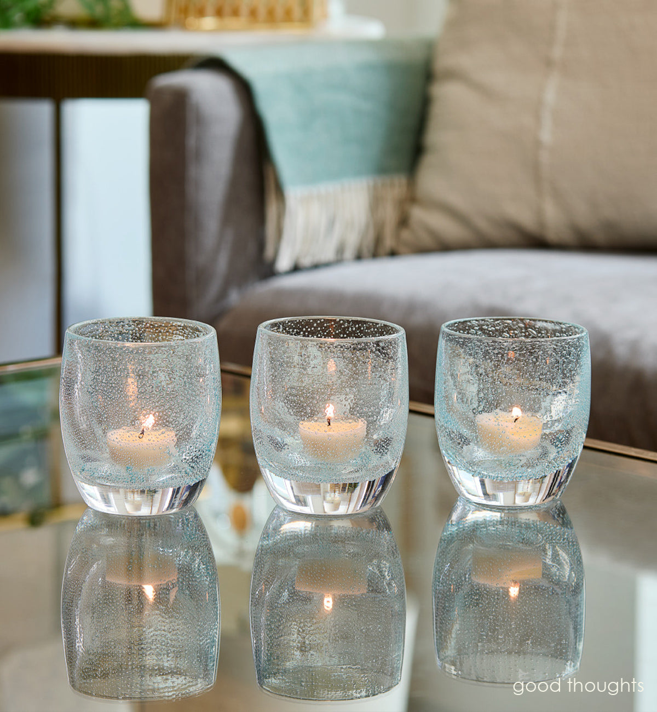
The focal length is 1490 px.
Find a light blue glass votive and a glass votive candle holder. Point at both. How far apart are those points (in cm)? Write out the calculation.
Light blue glass votive: at (329, 411), depth ~ 73.5 cm
Glass votive candle holder: at (140, 411), depth ~ 72.9 cm
Offset in the image plane ~ 9.2 cm
Depth offset = 73.5 - 72.9 = 0.6 cm
Distance = sqrt(offset in the image plane**2 + depth offset**2) = sqrt(9.2**2 + 0.6**2) = 9.2 cm
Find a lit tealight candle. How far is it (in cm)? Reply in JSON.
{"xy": [142, 445], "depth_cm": 72.9}
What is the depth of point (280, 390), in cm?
74.1
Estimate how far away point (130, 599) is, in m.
0.678
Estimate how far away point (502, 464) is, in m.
0.771
